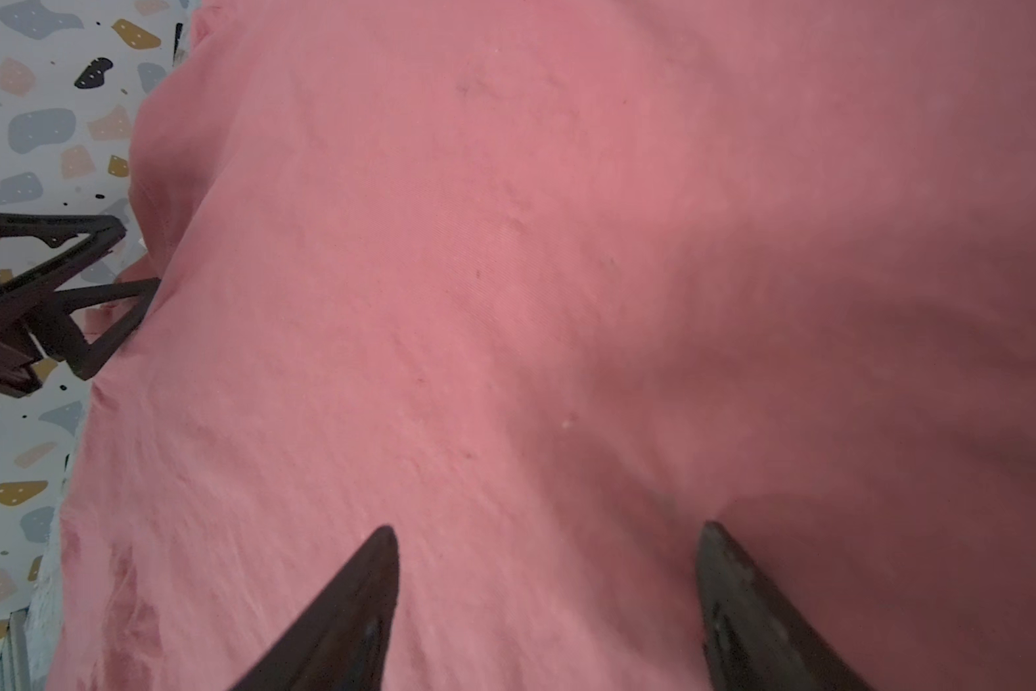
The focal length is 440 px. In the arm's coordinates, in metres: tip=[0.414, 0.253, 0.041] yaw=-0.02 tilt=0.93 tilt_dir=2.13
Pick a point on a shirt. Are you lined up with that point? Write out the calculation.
Shirt: pixel (610, 213)
Where the gripper would land, going straight down: (600, 527)
Gap right in the picture ≈ 0.009 m
Gap up in the picture ≈ 0.078 m
Picture right, in the arm's axes = (cos(yaw), sin(yaw)) = (cos(-0.02), sin(-0.02)) = (1.000, -0.020)
Picture up, in the arm's axes = (-sin(yaw), cos(yaw)) = (0.020, 1.000)
Move = gap right · picture right + gap up · picture up = 0.009 · (1.000, -0.020) + 0.078 · (0.020, 1.000) = (0.011, 0.078) m
Goal = tip + move = (0.414, 0.253) + (0.011, 0.078) = (0.425, 0.331) m
Distance to move = √(0.011² + 0.078²) = 0.079 m
Lined up (within 0.02 m)? 0.079 ≥ 0.02, so no
